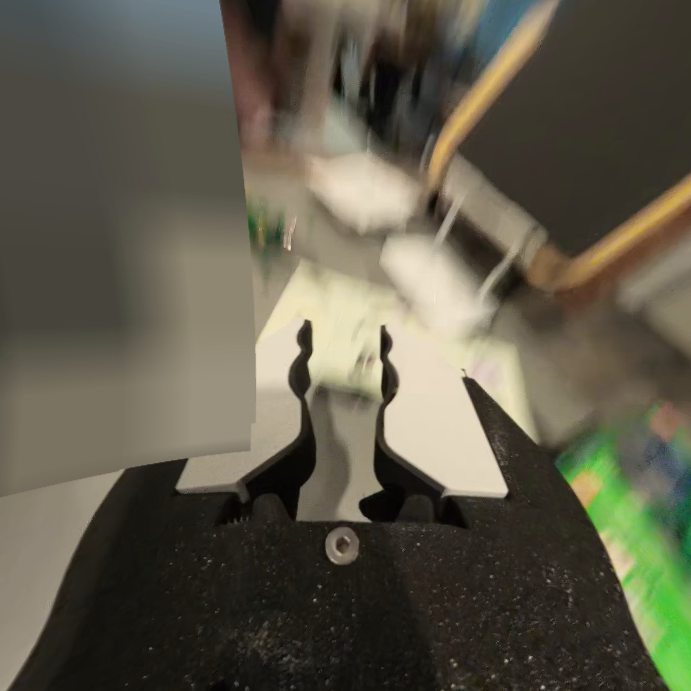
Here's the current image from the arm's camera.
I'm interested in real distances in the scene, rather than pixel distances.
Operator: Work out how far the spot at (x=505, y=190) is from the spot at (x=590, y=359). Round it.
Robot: roughly 201 centimetres
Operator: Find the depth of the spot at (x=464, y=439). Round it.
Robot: roughly 7 centimetres
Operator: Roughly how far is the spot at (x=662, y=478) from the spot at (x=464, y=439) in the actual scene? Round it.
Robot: roughly 42 centimetres
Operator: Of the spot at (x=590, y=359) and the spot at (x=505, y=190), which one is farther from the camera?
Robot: the spot at (x=590, y=359)
